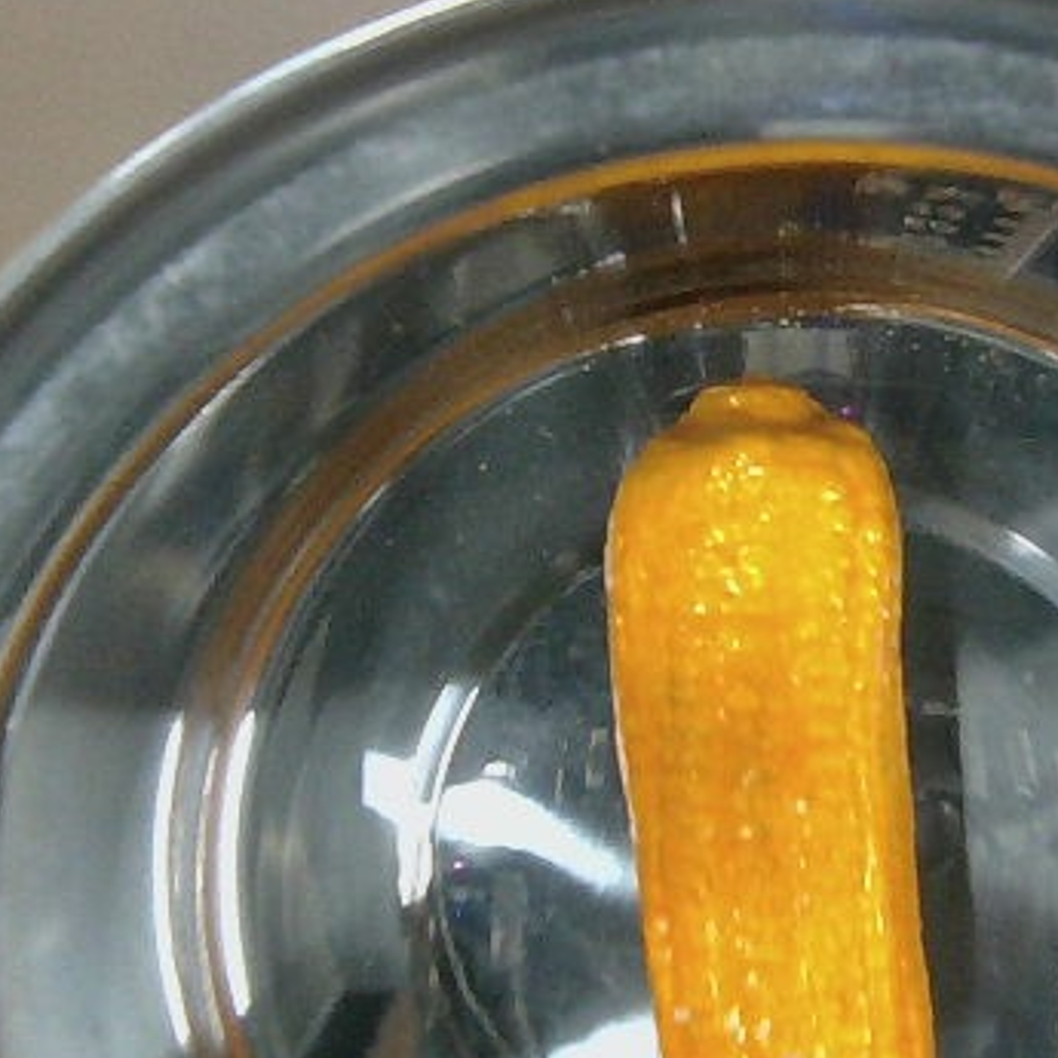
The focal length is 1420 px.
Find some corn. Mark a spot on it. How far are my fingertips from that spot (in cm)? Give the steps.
Where the fingertips would meet: pixel (838, 1023), depth ≈ 16.0 cm
Corn: pixel (755, 532), depth ≈ 20.7 cm
Forward = object depth − fingertip depth = 20.7 − 16.0 = 4.7 cm
Right of the fingertips ≈ -0.9 cm
Down from the fingertips ≈ -5.4 cm
Total distance = √(forward² + right² + down²) = √(4.7² + (-0.9)² + (-5.4)²) = 7.2 cm
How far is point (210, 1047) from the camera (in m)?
0.22
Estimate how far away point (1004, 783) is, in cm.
24.1
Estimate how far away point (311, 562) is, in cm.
22.8
